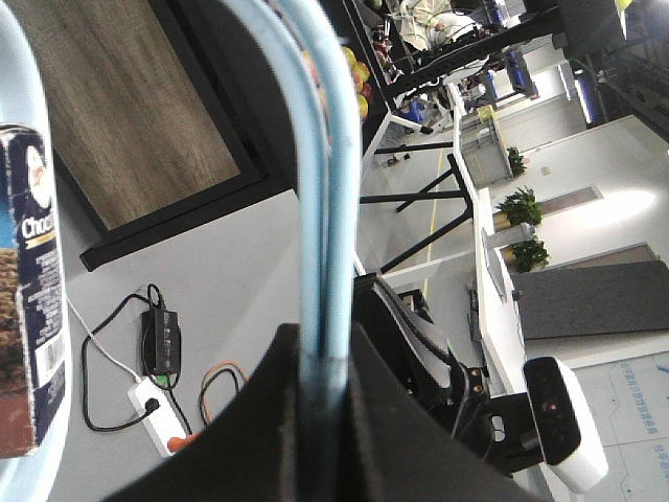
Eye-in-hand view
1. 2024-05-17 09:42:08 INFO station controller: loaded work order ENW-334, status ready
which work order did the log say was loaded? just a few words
work order ENW-334
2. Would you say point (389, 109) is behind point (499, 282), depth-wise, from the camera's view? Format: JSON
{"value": false}
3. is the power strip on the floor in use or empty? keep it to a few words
in use, cords plugged in
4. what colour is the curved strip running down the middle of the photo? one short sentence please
it's light blue.
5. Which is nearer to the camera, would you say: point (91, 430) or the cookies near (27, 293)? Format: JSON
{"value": "cookies near (27, 293)"}
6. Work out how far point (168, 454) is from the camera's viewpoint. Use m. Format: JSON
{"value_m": 1.35}
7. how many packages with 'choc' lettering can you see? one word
one
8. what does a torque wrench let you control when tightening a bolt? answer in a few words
how much torque is applied
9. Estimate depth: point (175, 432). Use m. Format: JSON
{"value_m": 1.39}
